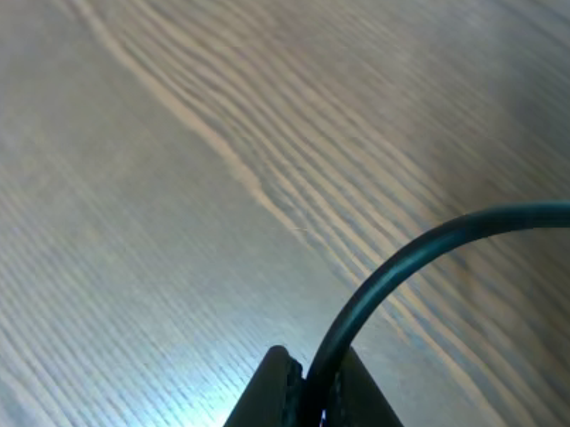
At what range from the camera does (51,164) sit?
0.305m

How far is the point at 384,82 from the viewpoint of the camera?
0.282 m

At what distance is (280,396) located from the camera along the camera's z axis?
72 mm

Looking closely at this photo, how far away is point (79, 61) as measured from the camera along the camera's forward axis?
0.318 m

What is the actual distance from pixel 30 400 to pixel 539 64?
1.200 ft

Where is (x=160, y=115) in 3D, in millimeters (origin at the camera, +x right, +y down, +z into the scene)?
(-80, -63, 300)

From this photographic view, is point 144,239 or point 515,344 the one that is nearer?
point 515,344

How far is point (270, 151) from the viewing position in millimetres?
284

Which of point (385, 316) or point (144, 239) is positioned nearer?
point (385, 316)

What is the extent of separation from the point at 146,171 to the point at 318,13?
15.2cm

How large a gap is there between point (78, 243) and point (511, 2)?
0.312 m

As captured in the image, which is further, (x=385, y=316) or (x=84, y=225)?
(x=84, y=225)

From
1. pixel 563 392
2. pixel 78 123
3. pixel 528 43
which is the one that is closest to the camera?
pixel 563 392

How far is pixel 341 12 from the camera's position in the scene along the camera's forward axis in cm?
29.7

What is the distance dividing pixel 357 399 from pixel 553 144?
0.250 meters

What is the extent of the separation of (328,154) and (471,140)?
85 mm

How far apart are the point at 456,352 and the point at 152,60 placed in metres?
0.263

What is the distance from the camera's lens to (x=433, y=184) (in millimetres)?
265

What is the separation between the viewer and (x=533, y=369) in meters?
0.238

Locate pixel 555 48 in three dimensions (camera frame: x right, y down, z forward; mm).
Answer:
(166, -101, 271)

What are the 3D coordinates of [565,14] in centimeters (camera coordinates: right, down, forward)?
(17.5, -12.4, 27.4)

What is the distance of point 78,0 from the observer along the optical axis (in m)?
0.329

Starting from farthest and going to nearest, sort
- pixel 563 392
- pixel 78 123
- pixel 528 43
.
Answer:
pixel 78 123
pixel 528 43
pixel 563 392
